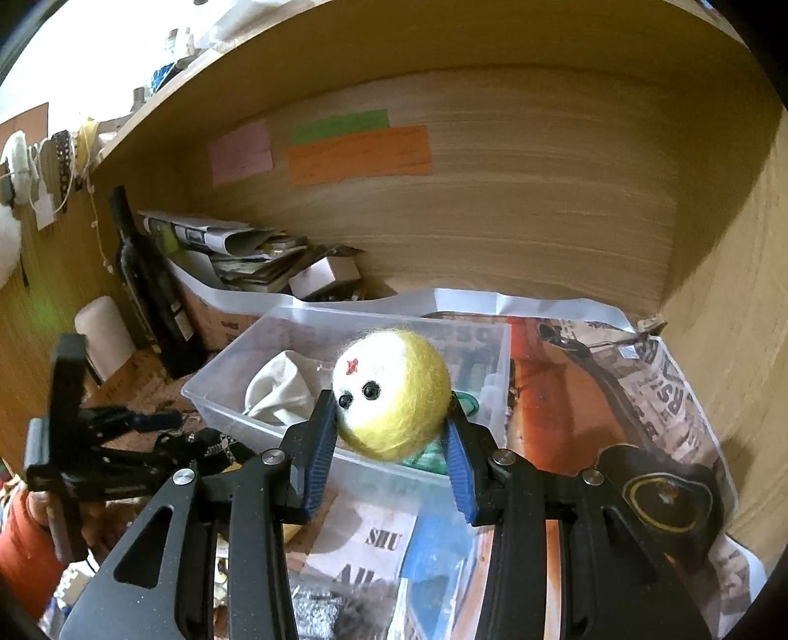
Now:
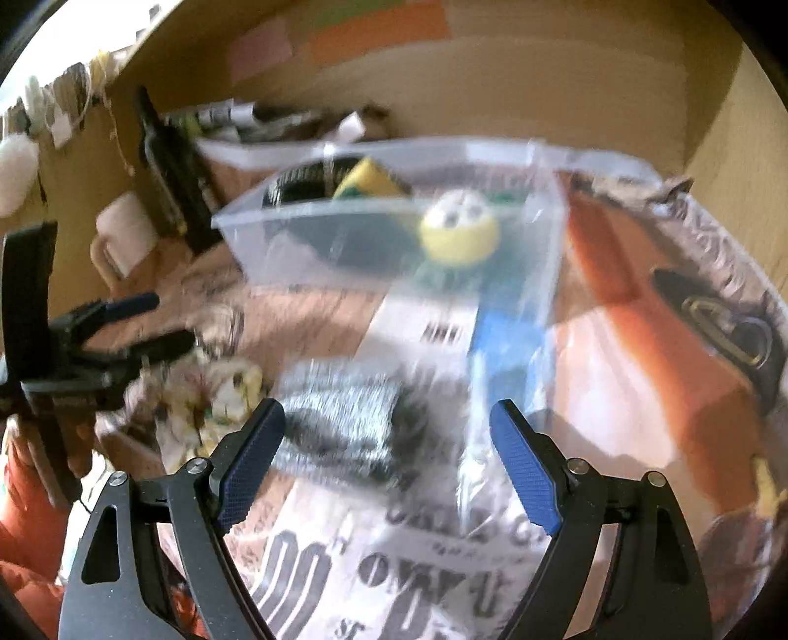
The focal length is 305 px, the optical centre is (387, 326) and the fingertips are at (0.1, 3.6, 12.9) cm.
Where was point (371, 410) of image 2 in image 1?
[320, 618]
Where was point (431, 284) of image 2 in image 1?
[376, 489]
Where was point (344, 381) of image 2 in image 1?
[301, 592]
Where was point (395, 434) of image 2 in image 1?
[337, 635]
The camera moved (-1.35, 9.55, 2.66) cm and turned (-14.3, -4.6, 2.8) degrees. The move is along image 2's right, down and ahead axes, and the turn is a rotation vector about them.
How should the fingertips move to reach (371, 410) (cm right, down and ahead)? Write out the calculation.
Same point in image 1: (320, 618)
Lens distortion: too large to triangulate
Estimated depth ≈ 11.5 cm
Right of the camera = (x − centre x) × depth / focal length = (371 − 387) × 11.5 / 305 = -0.6 cm
Down from the camera = (y − centre y) × depth / focal length = (410 − 326) × 11.5 / 305 = 3.2 cm
Offset = (right, down, depth) − fingertips = (-0.6, 3.2, 11.5) − (0.1, 3.6, 12.9) = (-0.7, -0.4, -1.4) cm
Would the fingertips close on that exact spot? yes
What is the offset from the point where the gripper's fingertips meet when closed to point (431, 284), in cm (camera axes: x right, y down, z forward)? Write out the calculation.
Same point in image 1: (376, 489)
Lens distortion: too large to triangulate
Estimated depth ≈ 18.9 cm
Right of the camera = (x − centre x) × depth / focal length = (431 − 387) × 18.9 / 305 = 2.7 cm
Down from the camera = (y − centre y) × depth / focal length = (284 − 326) × 18.9 / 305 = -2.6 cm
Offset = (right, down, depth) − fingertips = (2.7, -2.6, 18.9) − (0.1, 3.6, 12.9) = (2.6, -6.2, 6.0) cm
Would the fingertips close on that exact spot? no
